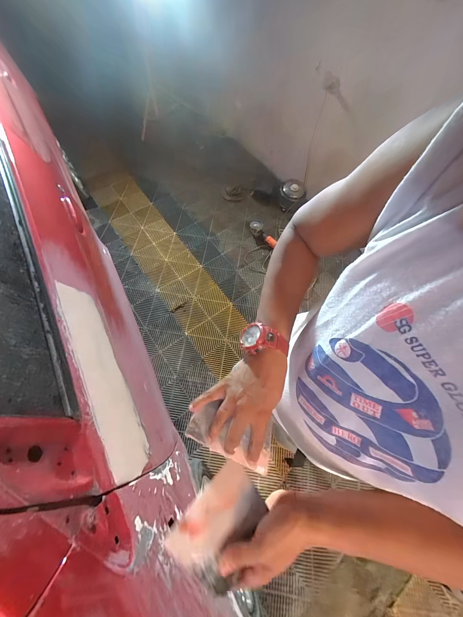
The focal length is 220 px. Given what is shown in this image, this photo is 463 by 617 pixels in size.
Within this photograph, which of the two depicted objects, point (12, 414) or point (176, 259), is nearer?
point (12, 414)

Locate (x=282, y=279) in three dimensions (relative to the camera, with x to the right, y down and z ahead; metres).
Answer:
(0.089, -0.050, 0.380)

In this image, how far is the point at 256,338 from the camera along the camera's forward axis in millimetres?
336

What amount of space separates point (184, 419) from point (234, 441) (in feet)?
3.575

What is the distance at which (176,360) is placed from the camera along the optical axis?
1403 mm

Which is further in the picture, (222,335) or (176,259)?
(176,259)

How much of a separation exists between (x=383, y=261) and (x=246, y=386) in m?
0.228

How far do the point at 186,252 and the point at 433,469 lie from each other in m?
1.763

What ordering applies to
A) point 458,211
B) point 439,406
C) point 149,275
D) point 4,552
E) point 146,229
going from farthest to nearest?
point 146,229
point 149,275
point 4,552
point 439,406
point 458,211

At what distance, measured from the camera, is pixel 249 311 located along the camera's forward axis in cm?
158.2

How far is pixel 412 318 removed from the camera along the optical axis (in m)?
0.194

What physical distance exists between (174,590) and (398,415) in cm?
53.6

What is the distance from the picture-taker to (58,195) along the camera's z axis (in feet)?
2.557

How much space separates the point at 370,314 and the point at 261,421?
19.9cm

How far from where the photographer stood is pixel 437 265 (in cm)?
17.8

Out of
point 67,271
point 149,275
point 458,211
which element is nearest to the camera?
point 458,211

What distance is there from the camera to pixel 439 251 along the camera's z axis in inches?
7.04

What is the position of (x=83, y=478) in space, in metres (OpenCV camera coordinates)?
(-0.266, 0.307, 0.395)

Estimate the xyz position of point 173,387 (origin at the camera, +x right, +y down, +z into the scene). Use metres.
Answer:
(-0.351, 0.479, 1.324)

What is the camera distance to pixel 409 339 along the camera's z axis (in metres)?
0.197

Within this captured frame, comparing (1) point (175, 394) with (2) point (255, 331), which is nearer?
(2) point (255, 331)

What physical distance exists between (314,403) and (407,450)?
0.118 meters

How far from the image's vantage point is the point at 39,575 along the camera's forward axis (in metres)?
0.271
